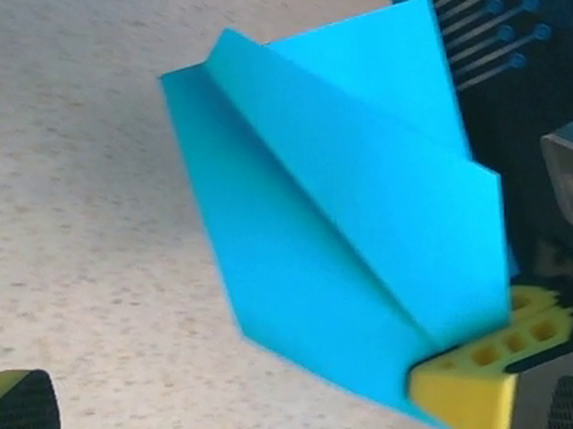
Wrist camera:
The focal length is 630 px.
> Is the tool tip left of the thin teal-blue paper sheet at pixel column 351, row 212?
yes
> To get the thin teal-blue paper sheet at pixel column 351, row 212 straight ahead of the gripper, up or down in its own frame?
down
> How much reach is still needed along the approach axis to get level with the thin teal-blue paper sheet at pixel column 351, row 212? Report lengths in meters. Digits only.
0.106
